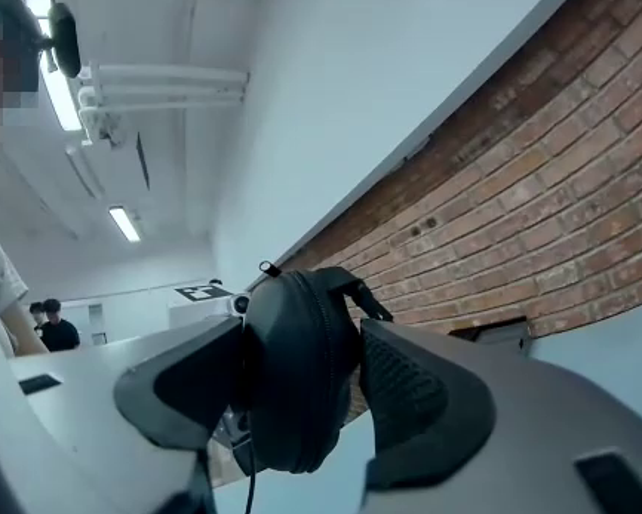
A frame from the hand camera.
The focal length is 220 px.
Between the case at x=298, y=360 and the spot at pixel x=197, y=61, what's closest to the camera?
The case at x=298, y=360 is nearer.

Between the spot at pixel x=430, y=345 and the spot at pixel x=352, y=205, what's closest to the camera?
The spot at pixel x=430, y=345 is nearer.

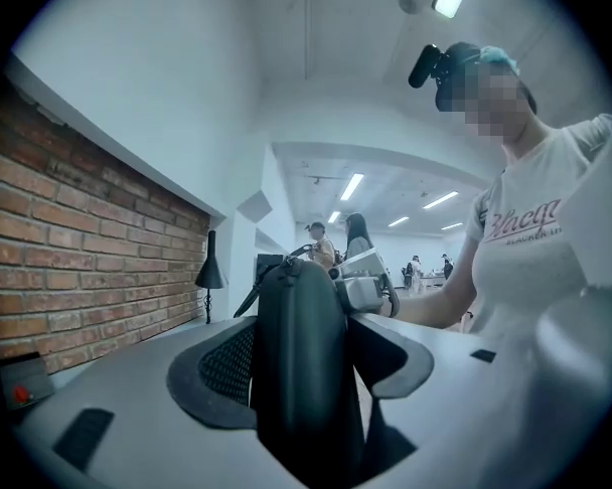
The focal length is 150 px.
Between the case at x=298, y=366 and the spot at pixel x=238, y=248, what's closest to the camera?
The case at x=298, y=366 is nearer.

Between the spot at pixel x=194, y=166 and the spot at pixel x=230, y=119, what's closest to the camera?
The spot at pixel x=194, y=166 is nearer.

